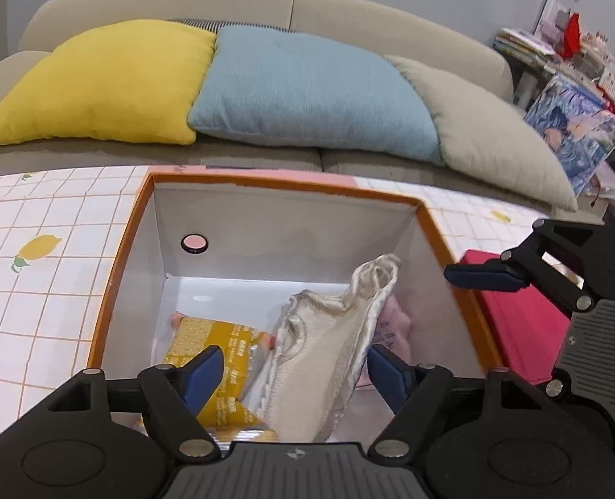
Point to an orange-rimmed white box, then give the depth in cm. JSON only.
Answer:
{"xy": [424, 272], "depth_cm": 24.3}

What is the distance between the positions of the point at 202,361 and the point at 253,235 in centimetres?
16.1

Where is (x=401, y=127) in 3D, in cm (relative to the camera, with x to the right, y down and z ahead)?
(15.3, -20.1, 50.3)

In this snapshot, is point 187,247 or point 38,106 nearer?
point 187,247

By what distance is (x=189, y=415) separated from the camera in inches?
2.69

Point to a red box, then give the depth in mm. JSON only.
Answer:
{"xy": [522, 318], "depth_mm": 188}

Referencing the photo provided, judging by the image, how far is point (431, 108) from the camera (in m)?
0.57

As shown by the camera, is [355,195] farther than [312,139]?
No

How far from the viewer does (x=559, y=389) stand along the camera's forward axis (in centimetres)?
8.6

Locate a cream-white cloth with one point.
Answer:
(325, 354)

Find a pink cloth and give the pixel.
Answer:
[392, 327]

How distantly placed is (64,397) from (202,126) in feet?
1.41

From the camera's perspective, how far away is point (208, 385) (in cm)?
11.3

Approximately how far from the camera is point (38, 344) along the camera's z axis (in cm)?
20.8

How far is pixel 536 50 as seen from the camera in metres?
0.95

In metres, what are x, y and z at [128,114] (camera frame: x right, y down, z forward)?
(-0.250, -0.196, 0.394)

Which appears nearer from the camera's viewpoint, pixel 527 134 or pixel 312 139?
pixel 312 139

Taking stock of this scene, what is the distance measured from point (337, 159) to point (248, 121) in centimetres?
17.2

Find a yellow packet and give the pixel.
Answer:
[214, 345]

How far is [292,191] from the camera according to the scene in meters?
0.24

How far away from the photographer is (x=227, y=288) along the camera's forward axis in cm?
29.3

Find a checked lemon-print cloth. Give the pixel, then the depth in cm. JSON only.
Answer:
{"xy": [18, 287], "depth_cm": 23.6}

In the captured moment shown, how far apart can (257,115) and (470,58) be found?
1.11 metres
